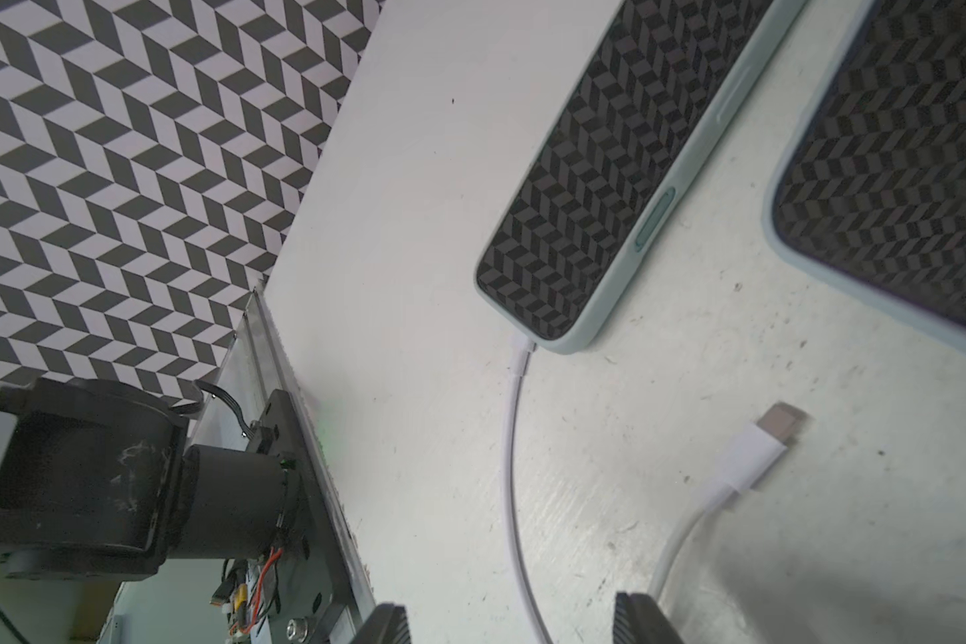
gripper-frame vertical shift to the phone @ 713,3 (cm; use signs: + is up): 11.8
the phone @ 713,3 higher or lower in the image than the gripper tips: higher
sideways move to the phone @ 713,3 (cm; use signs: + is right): 7.4
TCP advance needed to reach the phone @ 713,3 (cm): 11.2
